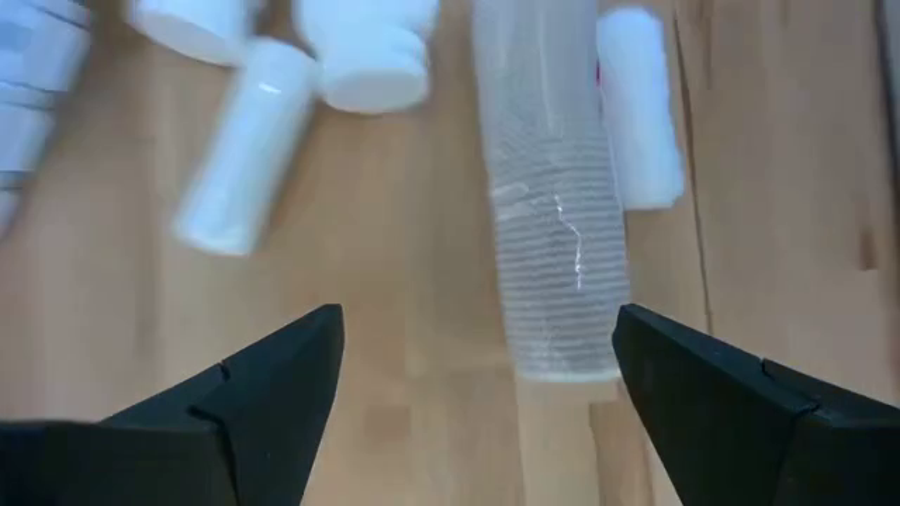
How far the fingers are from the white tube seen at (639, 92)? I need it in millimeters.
127
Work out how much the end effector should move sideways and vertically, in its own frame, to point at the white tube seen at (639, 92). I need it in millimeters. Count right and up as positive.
(65, 52)
